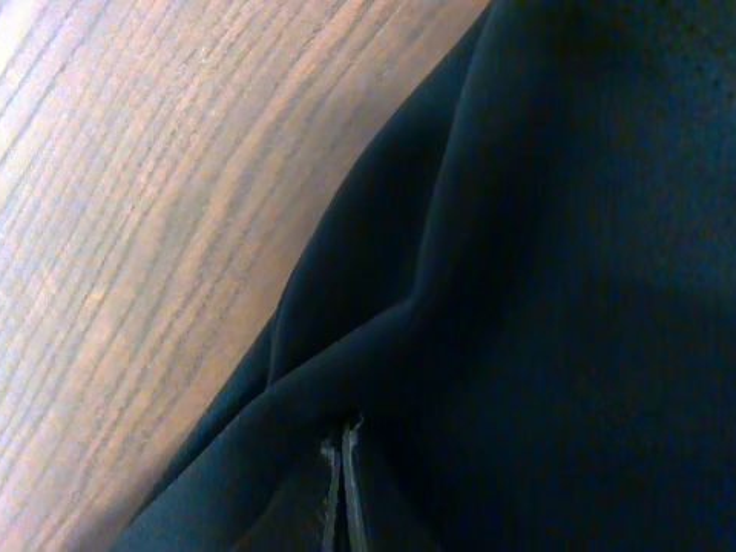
What's the z-distance of point column 151, row 523 from the camera?
a. 3 centimeters
b. 12 centimeters
c. 8 centimeters
d. 5 centimeters
b.
Depth of point column 123, row 138 from the viewer?
a. 4 centimeters
b. 8 centimeters
c. 14 centimeters
c.
How much is the distance from point column 594, row 210 to point column 151, row 523?
a. 27 centimeters
b. 12 centimeters
b.
distance from camera to point column 169, row 269?
a. 6 centimeters
b. 13 centimeters
b.
Which of point column 299, row 48 or point column 594, row 210 is the shorter distance from the camera?
a. point column 594, row 210
b. point column 299, row 48
a.
Report the depth value at point column 192, row 335.
a. 6 centimeters
b. 23 centimeters
c. 44 centimeters
d. 12 centimeters
d.
How far off is point column 623, row 460 from whoever took this picture?
a. 8 centimeters
b. 2 centimeters
c. 17 centimeters
d. 4 centimeters
a.
